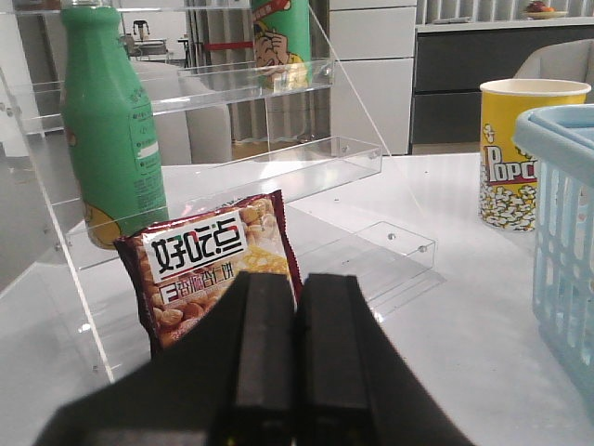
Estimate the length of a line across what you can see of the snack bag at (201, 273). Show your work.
Physical size ≈ 13.4 cm
Endpoints: (136, 295), (289, 245)
Size in pixels = √((289 − 136)² + (295 − 245)²) = 161 px
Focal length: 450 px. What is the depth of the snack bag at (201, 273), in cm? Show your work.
Depth = focal length × physical size ÷ size in pixels = 450 × 13.4 ÷ 161 = 37.5 cm
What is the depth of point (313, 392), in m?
0.07
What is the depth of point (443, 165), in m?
0.85
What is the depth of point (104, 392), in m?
0.07
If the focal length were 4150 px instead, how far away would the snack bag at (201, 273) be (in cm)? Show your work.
Depth = focal length × physical size ÷ size in pixels = 4150 × 13.4 ÷ 161 = 345.4 cm
